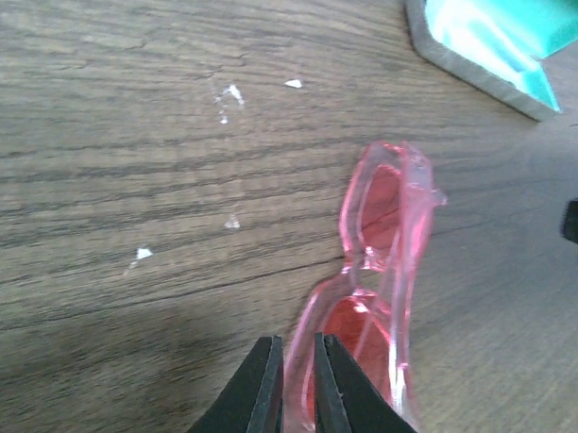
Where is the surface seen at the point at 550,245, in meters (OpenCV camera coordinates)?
(0.180, 0.020, 0.248)

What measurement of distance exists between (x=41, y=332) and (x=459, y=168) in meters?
0.228

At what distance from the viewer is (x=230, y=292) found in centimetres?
12.8

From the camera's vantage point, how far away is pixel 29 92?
0.404 ft

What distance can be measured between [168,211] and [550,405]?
0.207m

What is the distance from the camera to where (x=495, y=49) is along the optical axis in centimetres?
30.8

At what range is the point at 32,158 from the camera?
0.115m

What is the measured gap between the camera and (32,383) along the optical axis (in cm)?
9.3

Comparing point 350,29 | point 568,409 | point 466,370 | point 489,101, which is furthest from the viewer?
point 489,101

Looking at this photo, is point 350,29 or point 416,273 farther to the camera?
point 350,29

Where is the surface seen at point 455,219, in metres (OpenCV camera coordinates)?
(0.095, 0.002, 0.208)

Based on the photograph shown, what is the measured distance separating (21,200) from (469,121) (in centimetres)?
26.9

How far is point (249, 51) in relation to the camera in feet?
0.602

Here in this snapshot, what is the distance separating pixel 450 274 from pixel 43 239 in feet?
0.570

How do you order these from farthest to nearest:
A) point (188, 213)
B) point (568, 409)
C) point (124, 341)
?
1. point (568, 409)
2. point (188, 213)
3. point (124, 341)

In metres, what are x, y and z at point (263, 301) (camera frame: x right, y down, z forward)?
(-0.009, 0.030, 0.132)

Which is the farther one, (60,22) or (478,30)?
(478,30)

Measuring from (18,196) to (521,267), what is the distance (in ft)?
0.822

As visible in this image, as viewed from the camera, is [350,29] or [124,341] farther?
[350,29]

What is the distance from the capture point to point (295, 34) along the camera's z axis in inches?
8.14

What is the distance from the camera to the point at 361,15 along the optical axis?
25.2cm

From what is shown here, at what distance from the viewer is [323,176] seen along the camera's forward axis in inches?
6.76

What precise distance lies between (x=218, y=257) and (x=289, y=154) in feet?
0.201
